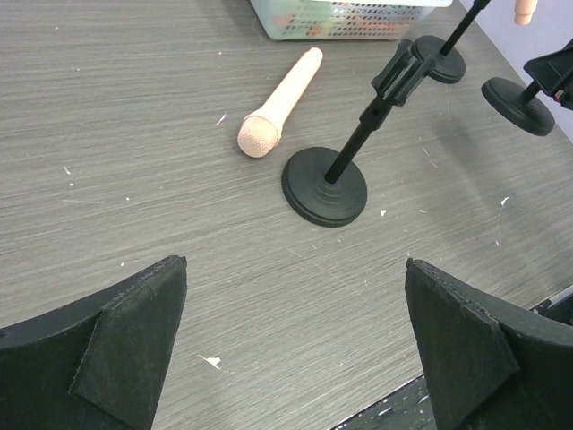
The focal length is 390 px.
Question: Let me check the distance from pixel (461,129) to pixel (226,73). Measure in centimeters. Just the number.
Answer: 39.7

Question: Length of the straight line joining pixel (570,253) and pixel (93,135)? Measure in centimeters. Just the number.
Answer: 68.9

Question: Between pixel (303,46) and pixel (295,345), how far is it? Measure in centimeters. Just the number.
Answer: 46.3

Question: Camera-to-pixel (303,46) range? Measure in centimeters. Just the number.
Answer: 61.9

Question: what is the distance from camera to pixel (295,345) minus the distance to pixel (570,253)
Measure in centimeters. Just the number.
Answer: -19.2

